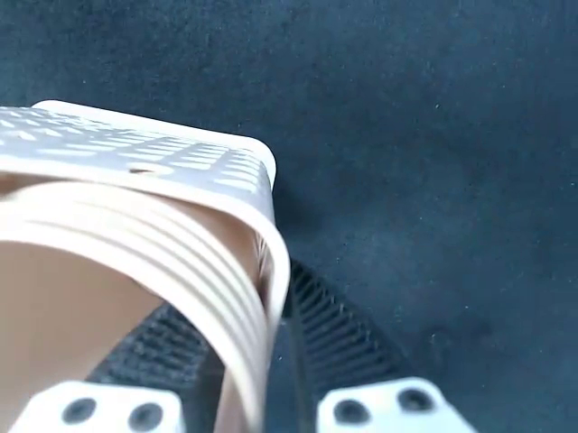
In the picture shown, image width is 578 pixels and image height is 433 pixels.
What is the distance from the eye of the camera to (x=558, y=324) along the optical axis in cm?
30.2

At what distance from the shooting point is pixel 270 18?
23.9 centimetres

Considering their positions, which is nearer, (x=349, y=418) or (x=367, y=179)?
(x=349, y=418)

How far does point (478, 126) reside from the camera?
0.870 feet

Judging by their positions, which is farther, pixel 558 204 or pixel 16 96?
pixel 558 204

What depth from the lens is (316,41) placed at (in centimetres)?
24.5

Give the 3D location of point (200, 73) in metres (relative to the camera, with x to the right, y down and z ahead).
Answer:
(-0.049, -0.081, 0.242)

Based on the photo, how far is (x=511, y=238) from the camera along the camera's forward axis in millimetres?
284

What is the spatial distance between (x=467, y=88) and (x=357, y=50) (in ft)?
0.247

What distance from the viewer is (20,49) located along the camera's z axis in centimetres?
23.0

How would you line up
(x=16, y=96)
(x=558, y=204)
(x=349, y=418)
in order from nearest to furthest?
(x=349, y=418)
(x=16, y=96)
(x=558, y=204)

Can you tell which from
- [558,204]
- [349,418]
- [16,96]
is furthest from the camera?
[558,204]

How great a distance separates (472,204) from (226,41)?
190mm

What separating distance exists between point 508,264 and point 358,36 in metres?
0.186

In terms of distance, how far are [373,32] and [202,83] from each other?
0.106 metres

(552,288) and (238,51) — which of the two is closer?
(238,51)

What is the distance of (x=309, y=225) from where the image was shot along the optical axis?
0.270m

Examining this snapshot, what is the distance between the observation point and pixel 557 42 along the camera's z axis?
0.260 m

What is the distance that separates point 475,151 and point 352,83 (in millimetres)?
93

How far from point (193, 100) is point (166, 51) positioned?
0.100 feet

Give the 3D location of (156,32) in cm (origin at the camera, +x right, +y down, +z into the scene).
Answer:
(-7.3, -10.1, 23.5)

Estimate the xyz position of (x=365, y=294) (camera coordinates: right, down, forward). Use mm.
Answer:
(57, 58, 285)

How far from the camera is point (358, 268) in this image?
28.0cm
